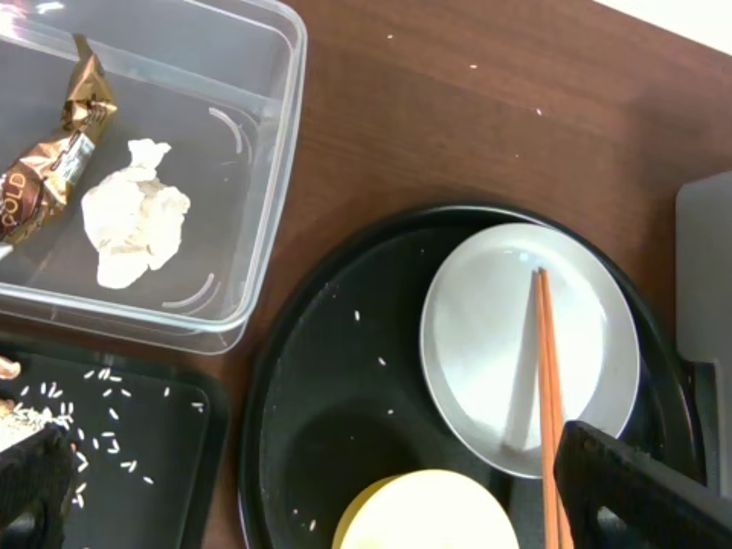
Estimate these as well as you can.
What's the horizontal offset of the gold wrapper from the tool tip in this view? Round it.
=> Left: 17 cm.
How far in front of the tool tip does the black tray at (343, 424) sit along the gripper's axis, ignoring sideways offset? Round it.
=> 19 cm.
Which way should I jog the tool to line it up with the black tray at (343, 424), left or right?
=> Right.
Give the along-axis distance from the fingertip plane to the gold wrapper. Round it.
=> 22 cm.
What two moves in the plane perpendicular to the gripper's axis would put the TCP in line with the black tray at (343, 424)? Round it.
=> Right: 2 cm and down: 17 cm.
